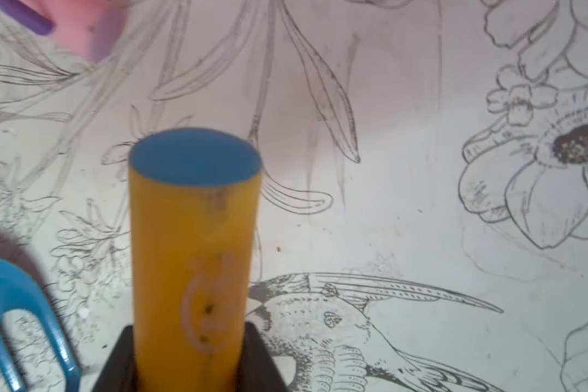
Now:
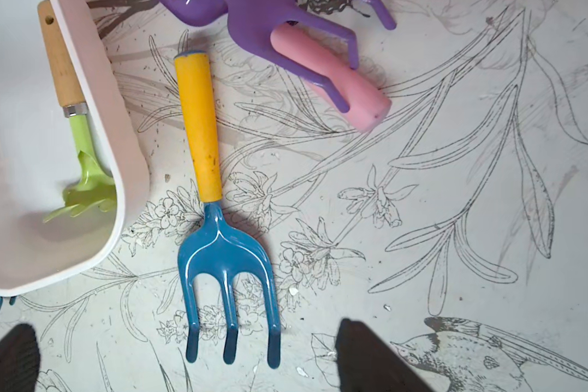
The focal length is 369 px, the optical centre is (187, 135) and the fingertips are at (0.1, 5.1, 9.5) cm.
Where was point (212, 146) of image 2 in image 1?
out of view
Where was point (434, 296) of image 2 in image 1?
[249, 257]
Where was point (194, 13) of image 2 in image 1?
out of view
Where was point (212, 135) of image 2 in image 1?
out of view
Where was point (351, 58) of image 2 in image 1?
out of view
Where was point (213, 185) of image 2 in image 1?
out of view
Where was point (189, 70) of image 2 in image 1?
out of view
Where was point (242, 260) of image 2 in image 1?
[4, 295]
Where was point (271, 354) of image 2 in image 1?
out of view
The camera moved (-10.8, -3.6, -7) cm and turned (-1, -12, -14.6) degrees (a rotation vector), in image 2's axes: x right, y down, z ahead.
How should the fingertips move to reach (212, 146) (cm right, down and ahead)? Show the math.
Same point in image 1: out of view, so can't triangulate
Estimated depth ≈ 26.3 cm
Right of the camera = (x - centre x) · depth / focal length = (212 - 187) · 26.3 / 369 = 1.8 cm
Down from the camera = (y - centre y) · depth / focal length = (146 - 135) · 26.3 / 369 = 0.8 cm
Offset = (right, down, depth) - fingertips = (1.8, 0.8, 26.3) - (0.1, 5.1, 9.5) = (1.7, -4.3, 16.8) cm
Between the fingers? no
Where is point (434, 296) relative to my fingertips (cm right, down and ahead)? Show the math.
Same point in image 1: (249, 257)
Lens distortion: small
With the camera's turn undone = (249, 257) rotated by (1, 12, 14.6) degrees = (297, 278)
Parallax in x = 297 - 434 = -137 px
Pixels from centre = 297 - 187 = 110 px
Depth = (focal length · move right - pixels from centre · move ahead) / parallax = (369 · (-10.8) - 110 · (-7)) / (-137) = (-3985.2 - (-770)) / (-137) = -3215.2 / (-137) = 23.5 cm
Right of the camera ≈ 15.8 cm
Down from the camera ≈ 9.6 cm
Offset = (right, down, depth) - fingertips = (15.8, 9.6, 23.5) - (0.1, 5.1, 9.5) = (15.7, 4.5, 14.0) cm
Between the fingers? no
